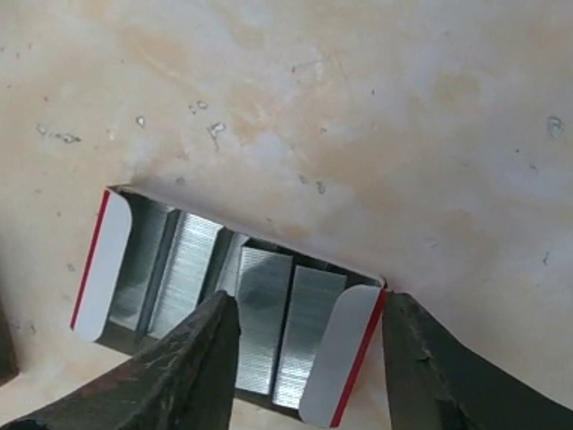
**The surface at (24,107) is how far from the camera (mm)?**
Depth: 165 millimetres.

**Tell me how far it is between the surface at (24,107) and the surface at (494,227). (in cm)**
I'd say 12 centimetres.

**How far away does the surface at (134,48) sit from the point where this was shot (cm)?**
The depth is 16 centimetres.

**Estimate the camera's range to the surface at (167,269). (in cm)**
Estimated at 16 centimetres.

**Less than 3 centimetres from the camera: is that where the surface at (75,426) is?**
No

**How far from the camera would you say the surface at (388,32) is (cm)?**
Close to 14 centimetres.

